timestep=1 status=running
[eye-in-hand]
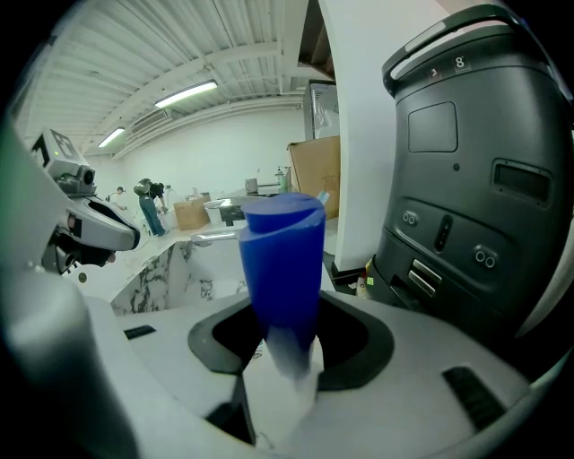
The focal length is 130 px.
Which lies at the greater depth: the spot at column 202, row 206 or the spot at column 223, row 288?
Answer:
the spot at column 202, row 206
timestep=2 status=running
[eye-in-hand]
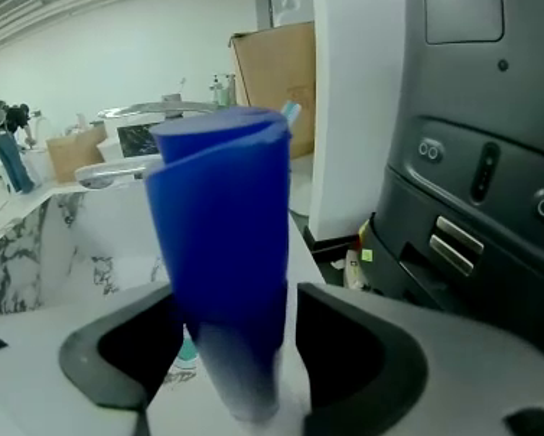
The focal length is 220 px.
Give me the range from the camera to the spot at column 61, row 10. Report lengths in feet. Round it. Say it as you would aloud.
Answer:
four feet
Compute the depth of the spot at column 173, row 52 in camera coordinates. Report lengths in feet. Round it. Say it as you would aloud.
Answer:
eight feet
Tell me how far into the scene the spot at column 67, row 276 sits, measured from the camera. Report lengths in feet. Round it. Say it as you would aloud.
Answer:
one foot
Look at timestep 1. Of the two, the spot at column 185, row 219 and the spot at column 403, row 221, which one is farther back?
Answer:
the spot at column 185, row 219
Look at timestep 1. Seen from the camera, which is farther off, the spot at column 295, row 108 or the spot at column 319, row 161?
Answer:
the spot at column 295, row 108
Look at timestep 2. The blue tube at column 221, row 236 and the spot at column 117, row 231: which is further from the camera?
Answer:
the spot at column 117, row 231
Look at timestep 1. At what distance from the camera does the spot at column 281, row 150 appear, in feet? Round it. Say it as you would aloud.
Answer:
ten feet
